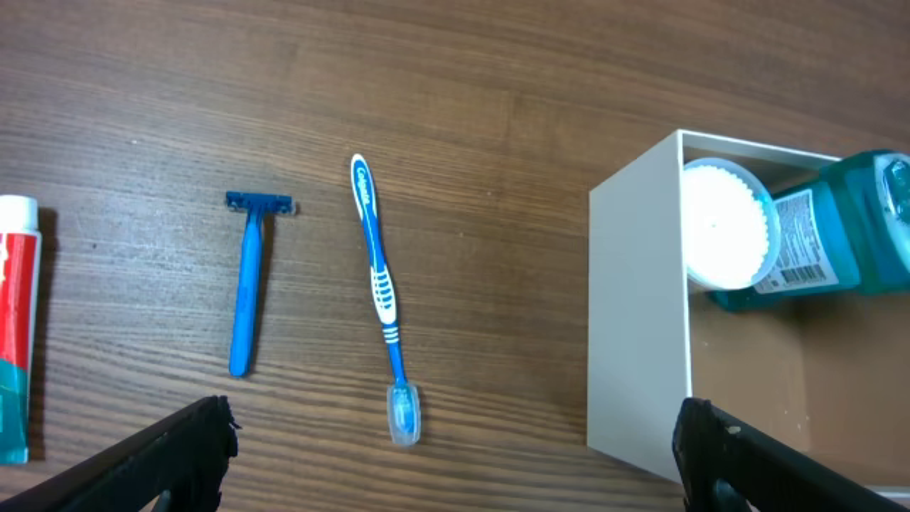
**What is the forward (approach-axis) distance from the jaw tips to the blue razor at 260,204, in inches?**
8.0 inches

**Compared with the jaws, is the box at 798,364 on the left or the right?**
Right

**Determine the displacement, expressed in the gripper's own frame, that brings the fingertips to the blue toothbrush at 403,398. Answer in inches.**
Left by 1.2 inches, down by 4.9 inches, forward by 5.5 inches

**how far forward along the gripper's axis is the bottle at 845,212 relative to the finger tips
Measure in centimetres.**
16.4 centimetres

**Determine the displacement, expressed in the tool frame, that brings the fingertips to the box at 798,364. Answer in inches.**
Right by 10.5 inches, down by 6.2 inches, forward by 8.4 inches

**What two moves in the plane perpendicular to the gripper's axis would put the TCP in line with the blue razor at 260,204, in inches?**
Left by 4.8 inches, down by 1.0 inches

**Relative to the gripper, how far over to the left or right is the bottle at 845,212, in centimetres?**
Right by 21.3 centimetres

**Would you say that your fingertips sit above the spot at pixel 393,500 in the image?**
Yes

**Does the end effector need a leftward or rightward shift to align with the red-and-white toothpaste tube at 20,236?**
Left

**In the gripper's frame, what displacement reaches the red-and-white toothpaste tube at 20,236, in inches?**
Left by 9.4 inches, down by 1.1 inches, forward by 6.3 inches

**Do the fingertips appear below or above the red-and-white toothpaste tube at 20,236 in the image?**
Below

